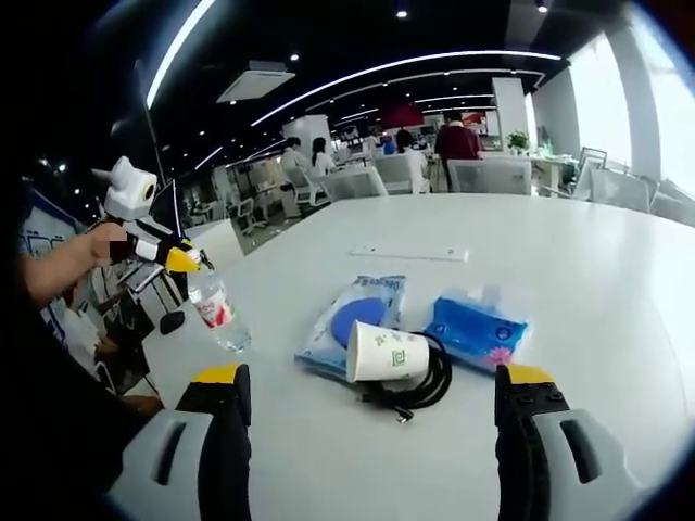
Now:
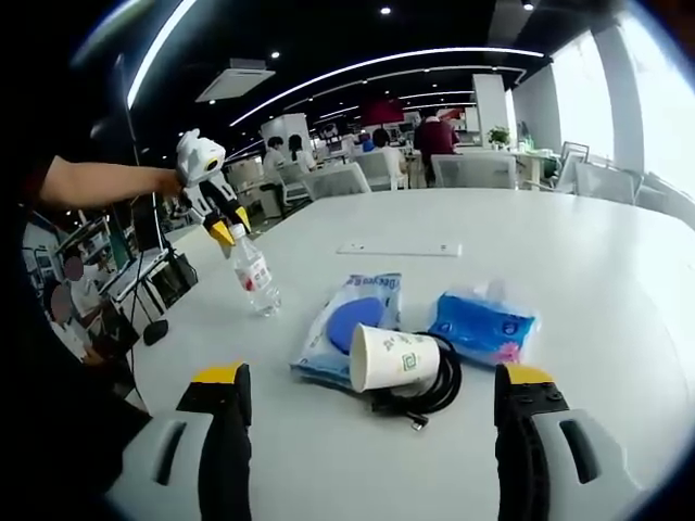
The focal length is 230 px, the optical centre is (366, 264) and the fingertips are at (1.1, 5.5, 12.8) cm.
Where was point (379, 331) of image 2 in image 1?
[374, 328]
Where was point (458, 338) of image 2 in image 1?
[451, 339]
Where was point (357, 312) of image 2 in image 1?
[360, 310]
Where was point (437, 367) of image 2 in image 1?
[426, 364]
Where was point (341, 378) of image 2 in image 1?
[339, 370]
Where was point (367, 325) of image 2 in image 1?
[366, 322]
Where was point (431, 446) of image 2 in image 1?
[423, 441]
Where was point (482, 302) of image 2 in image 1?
[477, 306]
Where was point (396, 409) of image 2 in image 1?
[384, 402]
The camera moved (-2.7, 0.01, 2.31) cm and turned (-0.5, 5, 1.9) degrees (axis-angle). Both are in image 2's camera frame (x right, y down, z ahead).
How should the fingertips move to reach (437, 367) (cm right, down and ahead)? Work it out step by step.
In image 1: (426, 364)
Lens distortion: noticeable, but triangulation still works here
With the camera's turn undone = (426, 364) rotated by (0.5, -5, -1.9) degrees = (408, 358)
Shift in x = 408 - 437 = -29 px
Pixels from centre = 408 - 366 = 42 px
Depth = (focal length * move right - pixels from centre * move ahead) / shift = (230 * (-2.7) - 42 * 2.31) / (-29) = (-621 - 97.02) / (-29) = -718.02 / (-29) = 24.8 cm
Right of the camera ~ 8.5 cm
Down from the camera ~ 12.4 cm
Offset = (right, down, depth) - fingertips = (8.5, 12.4, 24.8) - (1.1, 5.5, 12.8) = (7.4, 6.9, 12.0) cm
Between the fingers? no
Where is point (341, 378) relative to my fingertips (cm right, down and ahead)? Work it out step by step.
In image 1: (339, 370)
Lens distortion: small
With the camera's turn undone = (339, 370) rotated by (0.5, -5, -1.9) degrees = (322, 370)
Shift in x = 322 - 341 = -19 px
Pixels from centre = 322 - 366 = -44 px
Depth = (focal length * move right - pixels from centre * move ahead) / shift = (230 * (-2.7) - (-44) * 2.31) / (-19) = (-621 - (-101.64)) / (-19) = -519.36 / (-19) = 27.3 cm
Right of the camera ~ -3.3 cm
Down from the camera ~ 14.8 cm
Offset = (right, down, depth) - fingertips = (-3.3, 14.8, 27.3) - (1.1, 5.5, 12.8) = (-4.4, 9.3, 14.5) cm
Between the fingers? no
